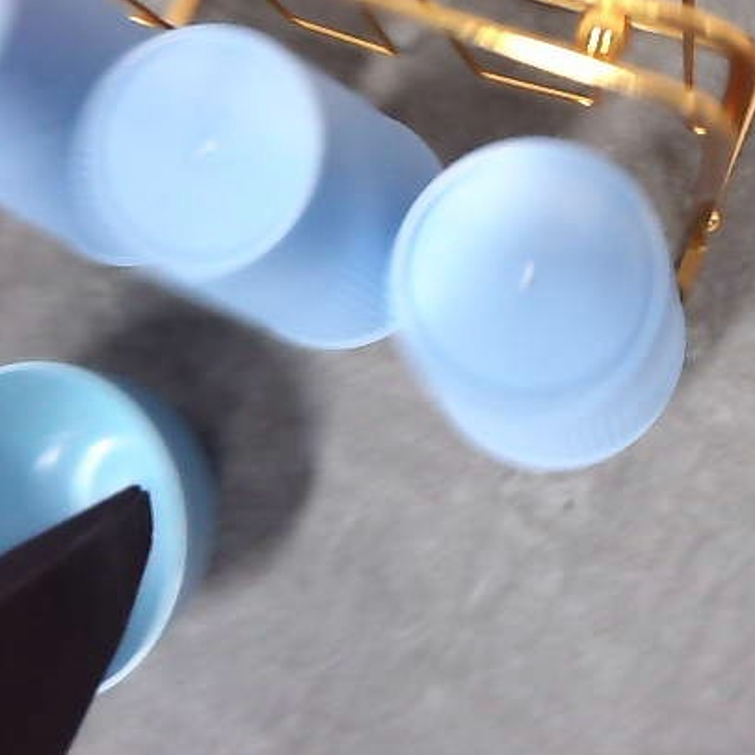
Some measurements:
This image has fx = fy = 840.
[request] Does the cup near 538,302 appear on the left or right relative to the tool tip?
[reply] Right
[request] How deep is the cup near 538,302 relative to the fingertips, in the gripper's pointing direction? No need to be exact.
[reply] Approx. 0.05 metres
